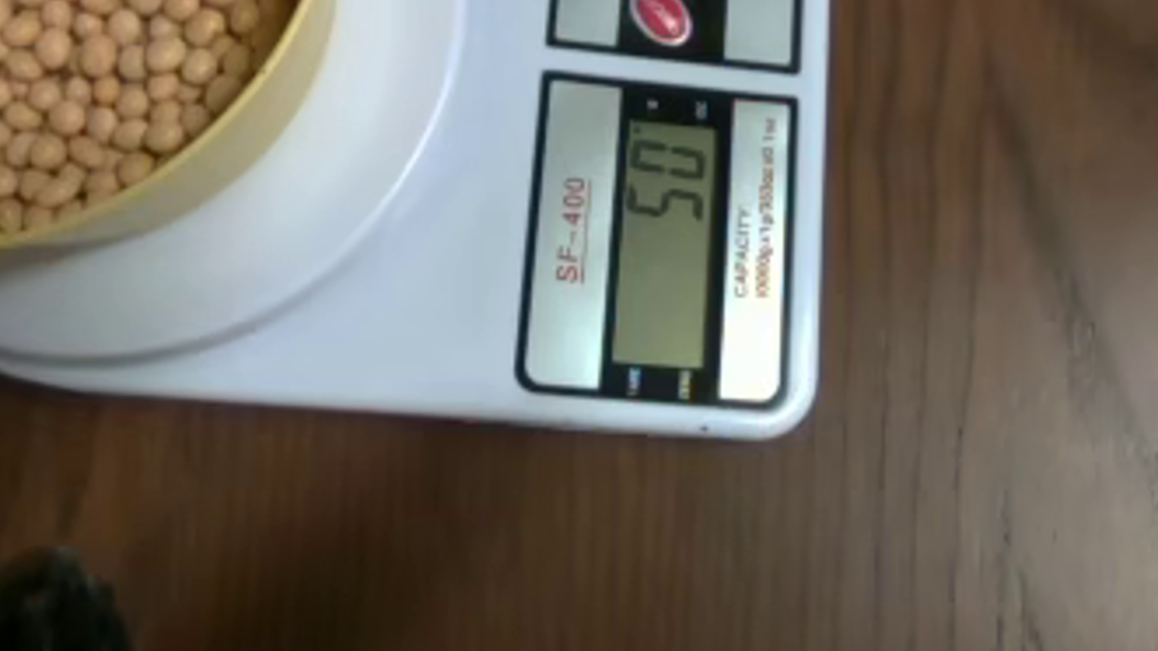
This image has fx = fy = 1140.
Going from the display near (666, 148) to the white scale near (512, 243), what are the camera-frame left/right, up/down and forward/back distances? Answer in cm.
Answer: left: 3.2 centimeters, then down: 2.0 centimeters, then back: 0.9 centimeters
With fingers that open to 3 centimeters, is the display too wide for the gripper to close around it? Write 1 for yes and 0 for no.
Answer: 0
